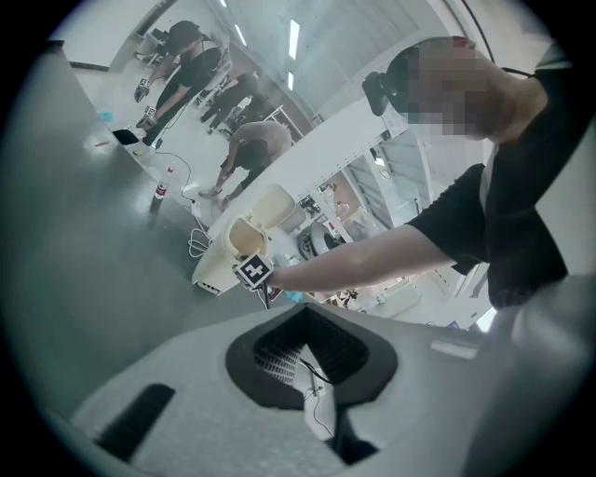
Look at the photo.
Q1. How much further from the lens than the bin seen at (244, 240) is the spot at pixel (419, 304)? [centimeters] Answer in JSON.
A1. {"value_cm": 238}

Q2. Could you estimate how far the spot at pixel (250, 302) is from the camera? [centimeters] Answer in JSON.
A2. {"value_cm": 84}

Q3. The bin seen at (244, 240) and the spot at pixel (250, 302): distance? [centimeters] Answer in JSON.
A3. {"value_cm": 42}

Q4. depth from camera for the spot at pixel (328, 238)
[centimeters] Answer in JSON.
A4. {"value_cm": 123}

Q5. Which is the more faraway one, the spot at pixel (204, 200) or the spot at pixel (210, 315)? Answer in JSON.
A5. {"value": "spot at pixel (204, 200)"}

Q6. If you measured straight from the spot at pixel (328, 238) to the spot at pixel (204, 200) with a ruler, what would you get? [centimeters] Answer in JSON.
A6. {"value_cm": 144}

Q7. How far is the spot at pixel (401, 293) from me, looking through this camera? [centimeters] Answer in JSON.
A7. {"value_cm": 353}

